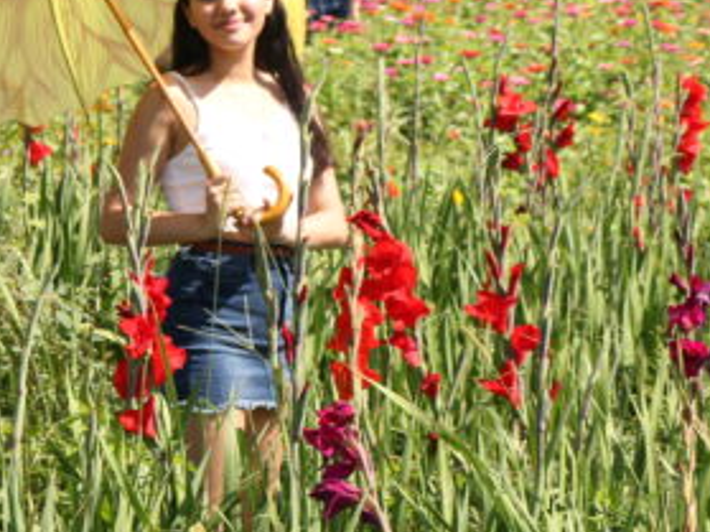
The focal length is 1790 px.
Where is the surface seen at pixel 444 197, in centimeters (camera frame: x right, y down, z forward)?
(22, -17, 447)

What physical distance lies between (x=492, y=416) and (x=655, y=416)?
0.28 metres

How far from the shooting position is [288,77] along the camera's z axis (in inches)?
153

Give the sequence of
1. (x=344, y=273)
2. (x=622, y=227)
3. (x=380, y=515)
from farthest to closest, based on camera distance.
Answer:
1. (x=622, y=227)
2. (x=344, y=273)
3. (x=380, y=515)

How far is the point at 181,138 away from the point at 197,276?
0.95 ft

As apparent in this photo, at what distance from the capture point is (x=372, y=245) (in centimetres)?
280

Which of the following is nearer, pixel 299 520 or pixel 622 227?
pixel 299 520

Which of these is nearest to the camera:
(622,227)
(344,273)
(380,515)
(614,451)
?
(380,515)

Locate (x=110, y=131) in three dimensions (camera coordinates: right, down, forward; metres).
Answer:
(-0.97, -0.53, 7.04)

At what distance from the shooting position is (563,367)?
330cm

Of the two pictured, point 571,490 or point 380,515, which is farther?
point 571,490

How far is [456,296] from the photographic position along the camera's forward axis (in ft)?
13.5

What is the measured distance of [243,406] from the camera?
3594 millimetres

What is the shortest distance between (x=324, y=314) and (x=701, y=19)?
7007 mm

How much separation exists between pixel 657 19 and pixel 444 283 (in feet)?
18.0

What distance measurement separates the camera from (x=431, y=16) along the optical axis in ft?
35.1

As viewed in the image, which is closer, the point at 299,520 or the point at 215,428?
the point at 299,520

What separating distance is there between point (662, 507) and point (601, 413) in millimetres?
620

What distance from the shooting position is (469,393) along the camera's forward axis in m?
3.35

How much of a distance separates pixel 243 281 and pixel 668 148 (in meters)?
1.76

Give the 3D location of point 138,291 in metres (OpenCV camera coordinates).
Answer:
(-0.32, 0.04, 2.67)

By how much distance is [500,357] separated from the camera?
11.7 ft

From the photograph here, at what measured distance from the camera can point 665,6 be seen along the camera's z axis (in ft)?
30.9
